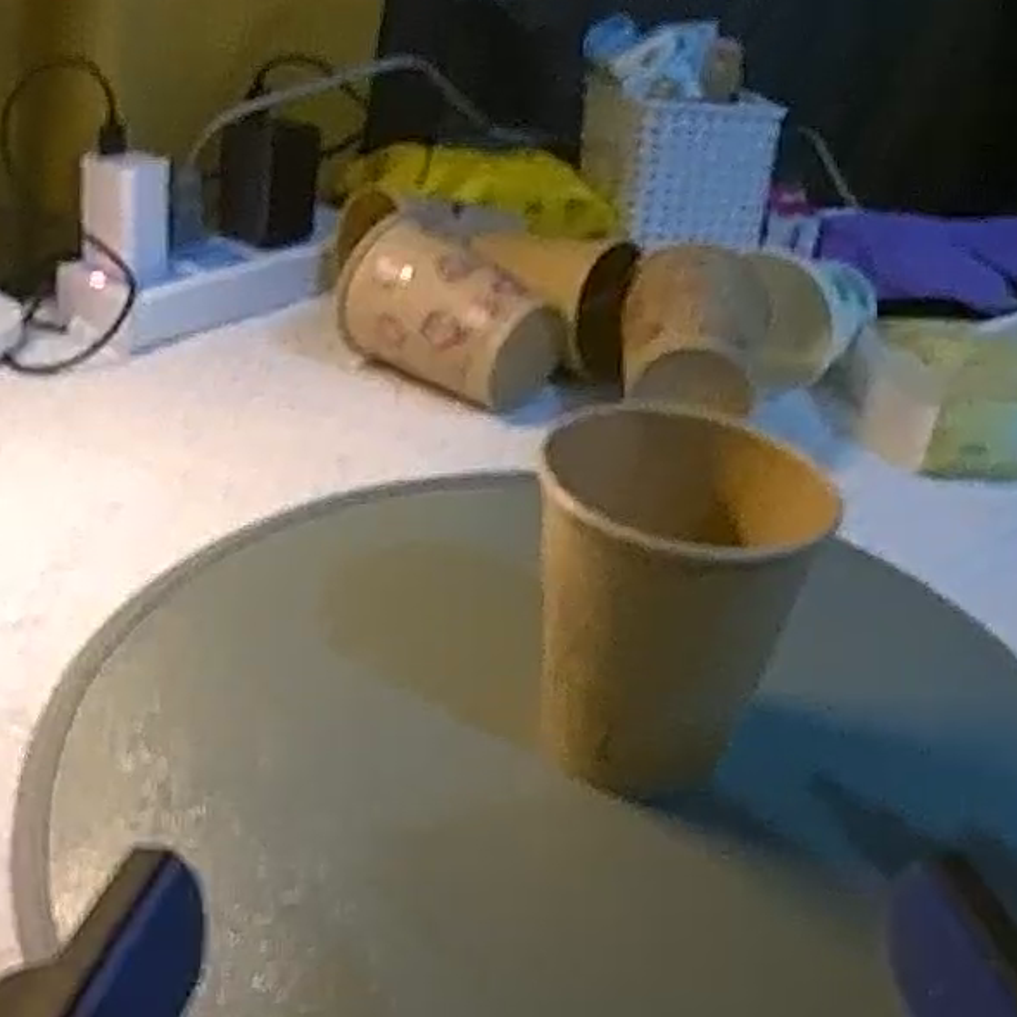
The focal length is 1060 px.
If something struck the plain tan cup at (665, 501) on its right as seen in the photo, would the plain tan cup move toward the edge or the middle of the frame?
the middle
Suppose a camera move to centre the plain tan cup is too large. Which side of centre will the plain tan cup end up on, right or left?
left
